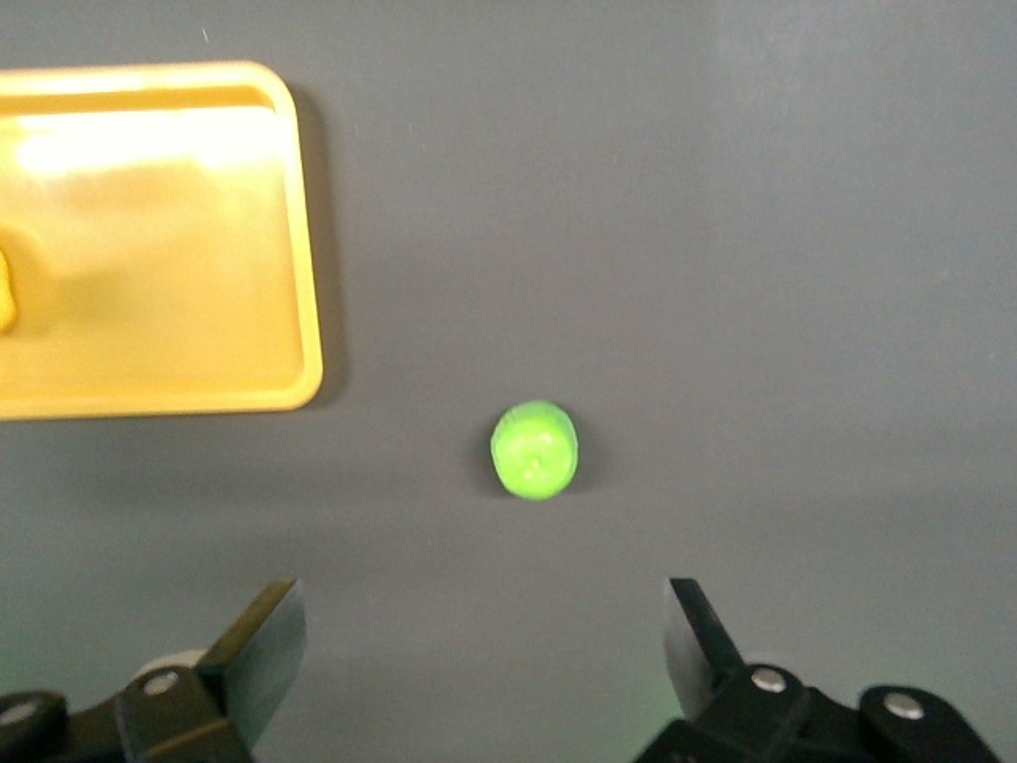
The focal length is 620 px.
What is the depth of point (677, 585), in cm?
14.4
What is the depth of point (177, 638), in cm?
58.7
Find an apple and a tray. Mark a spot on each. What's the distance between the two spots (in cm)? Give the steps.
Apple: at (536, 450), depth: about 47.5 cm
Tray: at (159, 253), depth: about 50.9 cm
Offset across the image: about 35.1 cm
Depth offset = 50.9 - 47.5 = 3.4 cm
Total distance = sqrt(offset across the image^2 + depth offset^2) = sqrt(35.1^2 + 3.4^2) = 35.3 cm
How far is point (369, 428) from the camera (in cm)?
54.2
